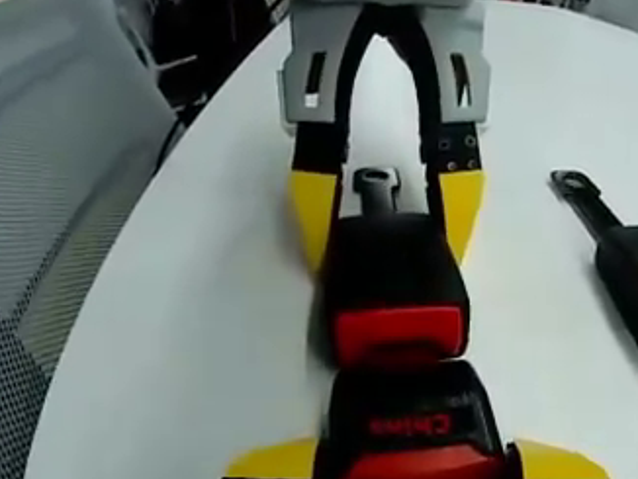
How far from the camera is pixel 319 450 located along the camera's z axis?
9.8 cm

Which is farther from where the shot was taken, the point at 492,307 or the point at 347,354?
the point at 492,307

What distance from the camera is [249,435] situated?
13.2 cm

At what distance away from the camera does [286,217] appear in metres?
0.236

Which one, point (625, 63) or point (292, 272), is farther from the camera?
point (625, 63)

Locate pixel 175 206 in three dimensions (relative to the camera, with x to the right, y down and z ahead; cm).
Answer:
(-9.7, -2.3, 26.5)

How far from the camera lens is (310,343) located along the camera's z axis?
0.162 metres

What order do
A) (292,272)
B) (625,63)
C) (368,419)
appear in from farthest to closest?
(625,63), (292,272), (368,419)

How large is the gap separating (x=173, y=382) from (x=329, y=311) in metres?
0.072

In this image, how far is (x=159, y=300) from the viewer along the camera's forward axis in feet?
0.637

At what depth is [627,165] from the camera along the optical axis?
0.254 m

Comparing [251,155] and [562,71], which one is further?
[562,71]

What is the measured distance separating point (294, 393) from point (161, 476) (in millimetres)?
59

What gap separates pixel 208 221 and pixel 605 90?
1.607 feet

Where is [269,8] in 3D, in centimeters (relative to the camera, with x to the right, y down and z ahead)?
(-16.8, -65.1, 104.3)

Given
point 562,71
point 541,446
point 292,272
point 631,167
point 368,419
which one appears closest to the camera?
point 541,446

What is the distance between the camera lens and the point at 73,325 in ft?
0.613

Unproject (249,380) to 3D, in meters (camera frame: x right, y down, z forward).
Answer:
(-0.028, 0.053, 0.151)

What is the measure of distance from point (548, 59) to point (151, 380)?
65.7cm

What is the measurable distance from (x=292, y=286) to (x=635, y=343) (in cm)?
15.6

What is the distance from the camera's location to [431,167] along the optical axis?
0.587ft

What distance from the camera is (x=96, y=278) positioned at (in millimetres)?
216

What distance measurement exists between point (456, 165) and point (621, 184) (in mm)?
161
